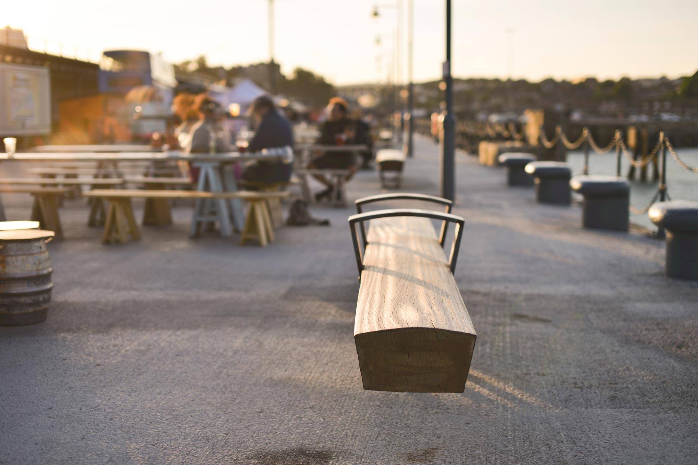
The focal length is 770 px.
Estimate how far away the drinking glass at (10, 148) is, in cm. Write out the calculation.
Endpoints: (9, 137), (9, 157)
Real span ~ 23.6 cm
Span in the image = 157 - 137 = 20 px
Depth = focal length * real span / span in the image = 770 * 23.6 / 20 = 908.6 cm
